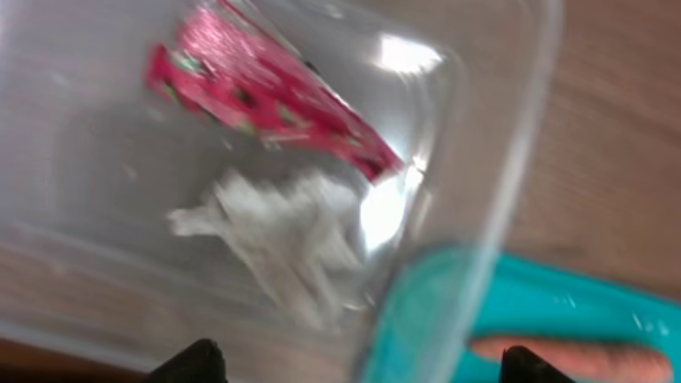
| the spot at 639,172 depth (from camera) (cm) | 27.8 |
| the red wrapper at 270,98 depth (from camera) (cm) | 22.6 |
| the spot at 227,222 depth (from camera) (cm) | 22.4 |
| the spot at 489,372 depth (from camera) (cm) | 27.4 |
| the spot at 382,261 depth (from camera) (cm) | 26.3 |
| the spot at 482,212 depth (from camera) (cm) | 27.3 |
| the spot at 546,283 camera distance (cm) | 27.0 |
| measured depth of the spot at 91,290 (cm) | 26.1 |
